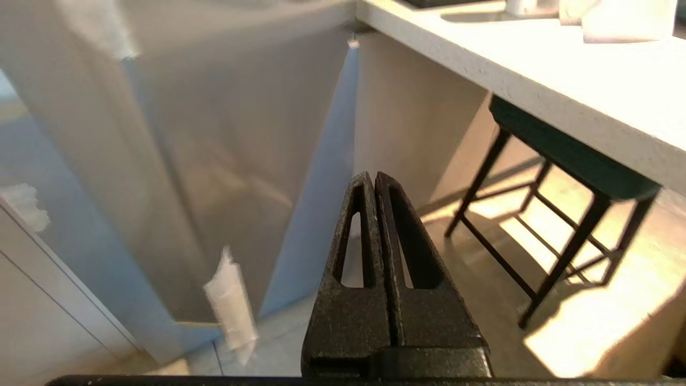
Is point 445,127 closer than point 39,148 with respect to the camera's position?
No

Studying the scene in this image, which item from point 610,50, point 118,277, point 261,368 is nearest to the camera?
point 610,50

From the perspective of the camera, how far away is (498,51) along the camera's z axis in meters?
0.488

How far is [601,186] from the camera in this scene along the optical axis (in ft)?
2.360

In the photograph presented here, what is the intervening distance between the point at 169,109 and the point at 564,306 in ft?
4.220

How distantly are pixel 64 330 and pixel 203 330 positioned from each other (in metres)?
0.321

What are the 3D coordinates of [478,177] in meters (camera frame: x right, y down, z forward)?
(0.432, -0.058, 1.129)

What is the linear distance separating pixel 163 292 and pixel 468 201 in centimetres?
96.1

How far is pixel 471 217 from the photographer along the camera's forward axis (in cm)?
142.1

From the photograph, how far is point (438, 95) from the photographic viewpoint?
98.2 centimetres

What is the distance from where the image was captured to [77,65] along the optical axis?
1.513 ft

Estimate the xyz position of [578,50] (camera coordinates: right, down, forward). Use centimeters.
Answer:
(33.1, -20.6, 49.2)

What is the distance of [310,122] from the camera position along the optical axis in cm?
71.9

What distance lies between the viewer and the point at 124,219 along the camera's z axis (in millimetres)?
633

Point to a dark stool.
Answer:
(568, 177)

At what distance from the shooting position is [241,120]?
0.635 metres

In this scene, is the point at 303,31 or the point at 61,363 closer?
the point at 303,31

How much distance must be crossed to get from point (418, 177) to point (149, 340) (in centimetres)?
92.6
